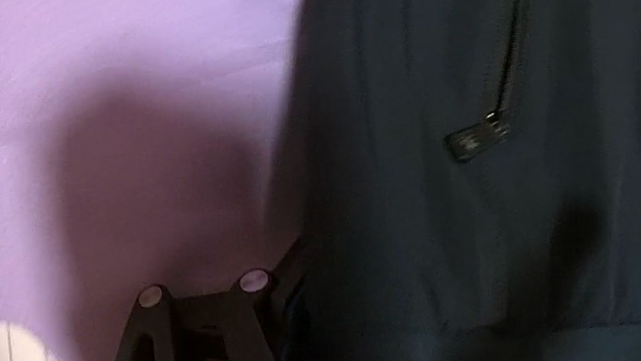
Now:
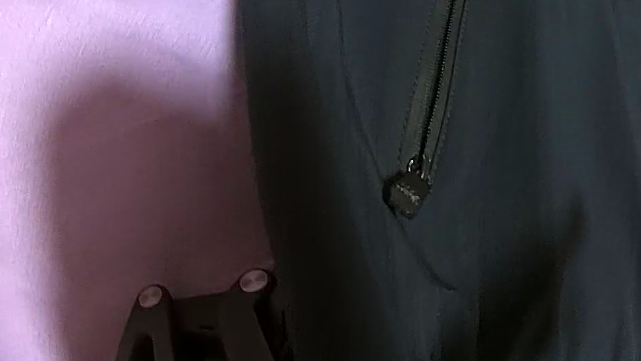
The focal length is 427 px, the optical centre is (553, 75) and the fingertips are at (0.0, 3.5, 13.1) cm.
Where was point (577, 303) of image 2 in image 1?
[623, 254]
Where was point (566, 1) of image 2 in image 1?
out of view
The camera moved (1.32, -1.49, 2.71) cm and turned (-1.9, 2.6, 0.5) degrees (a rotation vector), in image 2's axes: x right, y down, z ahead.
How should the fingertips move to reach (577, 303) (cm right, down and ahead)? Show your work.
Match in image 1: (623, 254)
Lens distortion: too large to triangulate
Depth ~ 13.8 cm
Right of the camera ~ 0.9 cm
Down from the camera ~ 8.2 cm
Offset = (right, down, depth) - fingertips = (0.9, 8.2, 13.8) - (0.0, 3.5, 13.1) = (0.9, 4.7, 0.7) cm
Between the fingers? no
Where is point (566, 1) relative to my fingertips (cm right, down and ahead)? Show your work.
Match in image 1: out of view, so can't triangulate
Depth ~ 19.5 cm
Right of the camera = (x - centre x) * depth / focal length = (566 - 553) * 19.5 / 427 = 0.6 cm
Down from the camera = (y - centre y) * depth / focal length = (1 - 75) * 19.5 / 427 = -3.4 cm
Offset = (right, down, depth) - fingertips = (0.6, -3.4, 19.5) - (0.0, 3.5, 13.1) = (0.6, -6.9, 6.4) cm
Between the fingers? no
